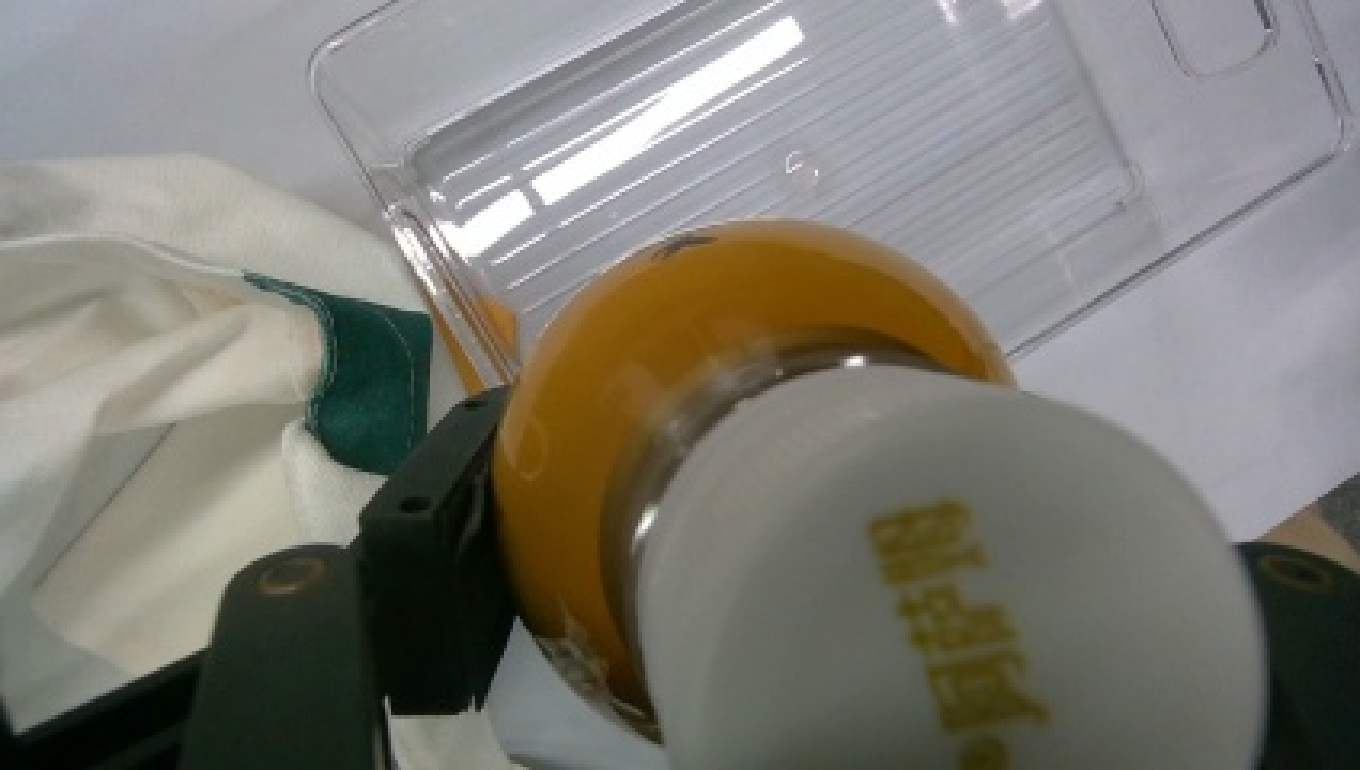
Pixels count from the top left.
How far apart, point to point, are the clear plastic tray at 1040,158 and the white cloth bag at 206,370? ~0.292m
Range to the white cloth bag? ~0.182m
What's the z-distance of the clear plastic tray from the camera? ~0.270m
